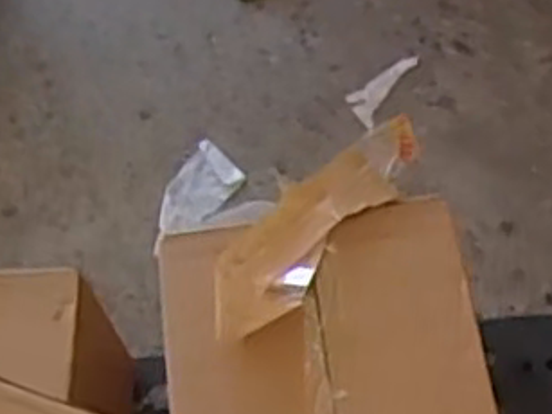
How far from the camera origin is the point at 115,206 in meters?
1.32

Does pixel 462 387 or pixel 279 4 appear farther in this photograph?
pixel 279 4

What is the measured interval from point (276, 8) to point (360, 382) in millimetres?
761

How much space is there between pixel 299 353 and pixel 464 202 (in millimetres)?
551

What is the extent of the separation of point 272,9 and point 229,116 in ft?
0.57

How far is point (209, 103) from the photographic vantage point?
1.38 m

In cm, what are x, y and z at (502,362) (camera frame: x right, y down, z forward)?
(21.6, 14.9, 100.6)

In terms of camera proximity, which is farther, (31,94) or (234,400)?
(31,94)

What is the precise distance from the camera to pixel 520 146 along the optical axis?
133.5cm

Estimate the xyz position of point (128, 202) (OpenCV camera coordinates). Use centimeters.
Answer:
(-17.7, -0.6, 132.5)

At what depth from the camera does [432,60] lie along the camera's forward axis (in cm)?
139.3

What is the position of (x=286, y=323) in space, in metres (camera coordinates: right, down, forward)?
(0.008, 0.087, 0.808)

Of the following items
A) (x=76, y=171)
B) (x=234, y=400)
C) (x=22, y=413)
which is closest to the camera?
(x=22, y=413)

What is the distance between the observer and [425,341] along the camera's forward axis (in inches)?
32.25

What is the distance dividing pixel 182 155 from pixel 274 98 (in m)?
0.14

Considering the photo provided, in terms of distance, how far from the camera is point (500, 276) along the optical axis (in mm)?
1253

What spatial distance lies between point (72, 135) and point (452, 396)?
0.72 metres

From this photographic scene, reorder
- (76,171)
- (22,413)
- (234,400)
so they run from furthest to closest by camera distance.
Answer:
(76,171) → (234,400) → (22,413)

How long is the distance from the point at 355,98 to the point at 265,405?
2.140ft

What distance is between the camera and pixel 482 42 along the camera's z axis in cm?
139.5

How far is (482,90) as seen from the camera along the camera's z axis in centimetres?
136.6

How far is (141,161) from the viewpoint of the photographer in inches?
53.32

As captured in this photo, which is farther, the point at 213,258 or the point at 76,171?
the point at 76,171
